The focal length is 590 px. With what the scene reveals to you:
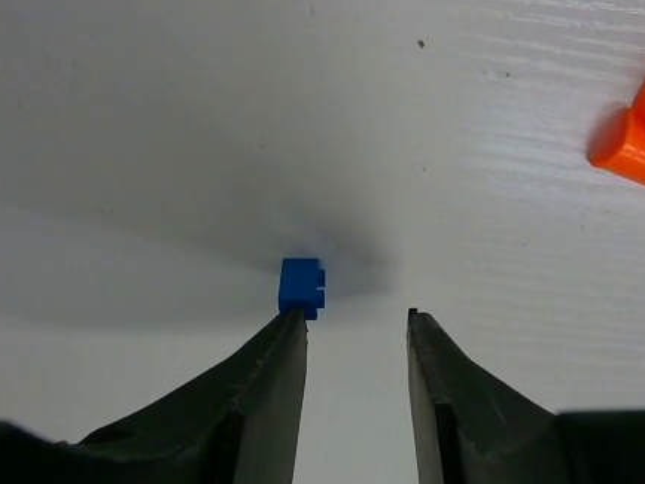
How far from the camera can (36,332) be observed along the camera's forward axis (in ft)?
0.589

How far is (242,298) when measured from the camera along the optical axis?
0.552 feet

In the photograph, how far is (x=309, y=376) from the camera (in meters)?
0.189

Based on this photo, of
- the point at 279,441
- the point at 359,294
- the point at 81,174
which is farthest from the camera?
the point at 359,294

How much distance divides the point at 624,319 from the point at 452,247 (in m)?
0.063

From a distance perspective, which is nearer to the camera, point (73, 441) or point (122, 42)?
point (122, 42)

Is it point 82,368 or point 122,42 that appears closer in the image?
point 122,42

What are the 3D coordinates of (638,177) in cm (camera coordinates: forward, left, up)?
(13.2, -7.5, 1.5)

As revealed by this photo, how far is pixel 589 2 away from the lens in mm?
114

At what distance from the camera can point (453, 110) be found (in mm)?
130

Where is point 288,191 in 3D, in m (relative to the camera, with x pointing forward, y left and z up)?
(0.145, 0.008, 0.012)

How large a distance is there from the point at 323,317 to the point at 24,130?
0.089 metres

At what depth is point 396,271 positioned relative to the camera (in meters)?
0.160

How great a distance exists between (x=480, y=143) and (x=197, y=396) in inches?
3.35

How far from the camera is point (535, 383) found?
0.619 feet

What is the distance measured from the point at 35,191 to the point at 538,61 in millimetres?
122

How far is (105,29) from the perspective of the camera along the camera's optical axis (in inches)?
4.83

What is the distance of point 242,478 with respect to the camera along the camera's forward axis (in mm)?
85

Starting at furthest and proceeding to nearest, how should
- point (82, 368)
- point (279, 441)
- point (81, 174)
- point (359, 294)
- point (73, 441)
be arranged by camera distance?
point (73, 441) > point (82, 368) > point (359, 294) > point (81, 174) > point (279, 441)

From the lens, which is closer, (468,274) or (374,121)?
(374,121)

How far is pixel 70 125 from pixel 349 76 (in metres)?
0.064

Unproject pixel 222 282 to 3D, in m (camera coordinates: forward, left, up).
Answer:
(0.164, 0.027, -0.011)

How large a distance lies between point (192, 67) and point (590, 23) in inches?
3.30
